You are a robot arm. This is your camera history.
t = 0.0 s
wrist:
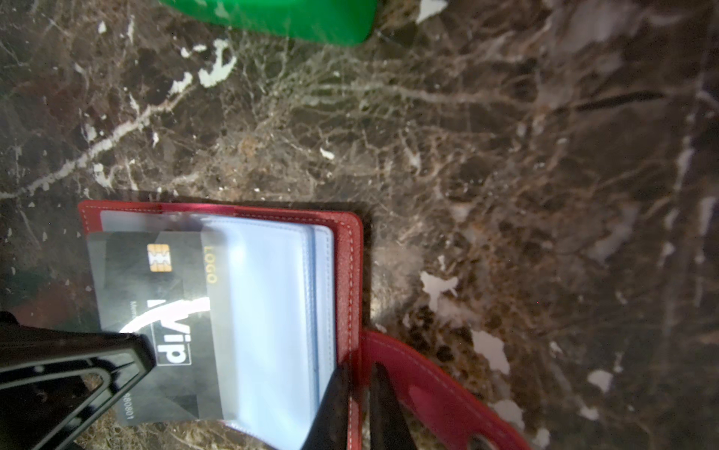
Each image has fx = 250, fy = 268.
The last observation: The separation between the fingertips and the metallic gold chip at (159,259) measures 9 cm.
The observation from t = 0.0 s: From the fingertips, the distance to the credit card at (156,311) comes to 9 cm.
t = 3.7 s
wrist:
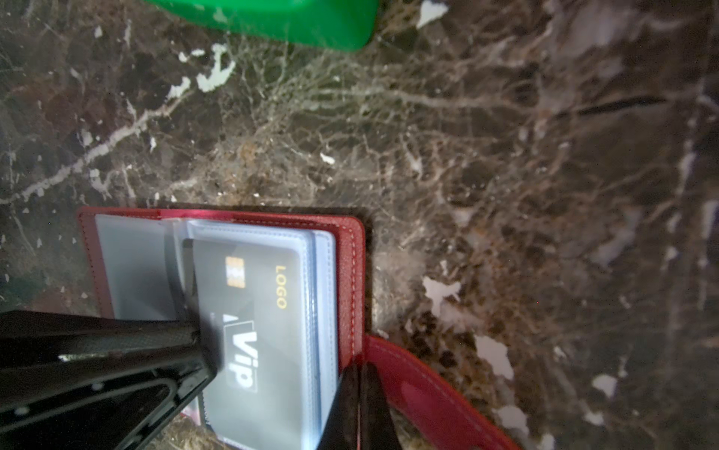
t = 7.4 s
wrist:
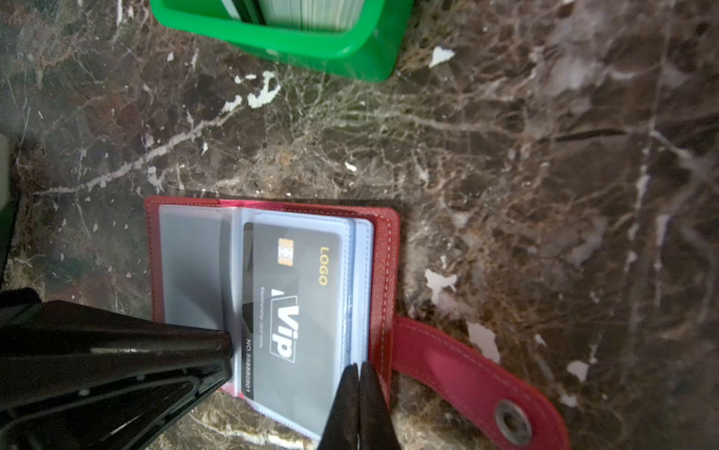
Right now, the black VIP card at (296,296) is 4 cm from the gripper tips.
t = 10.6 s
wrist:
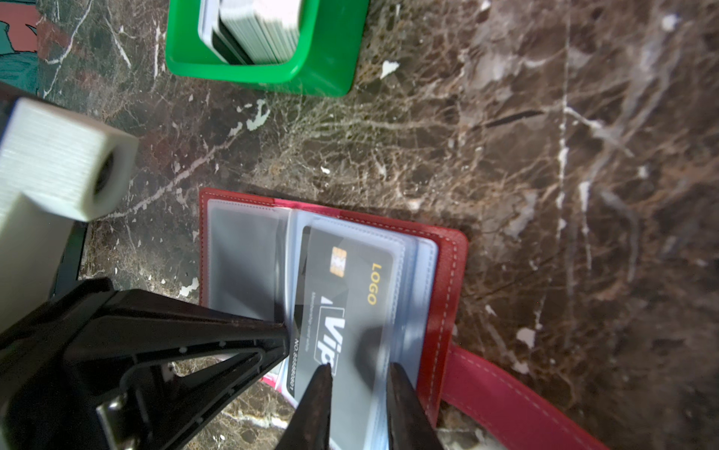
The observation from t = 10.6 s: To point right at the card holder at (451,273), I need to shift 4 cm right and 3 cm up.
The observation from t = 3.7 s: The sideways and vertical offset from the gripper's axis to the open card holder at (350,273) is 0 cm left and 4 cm up.
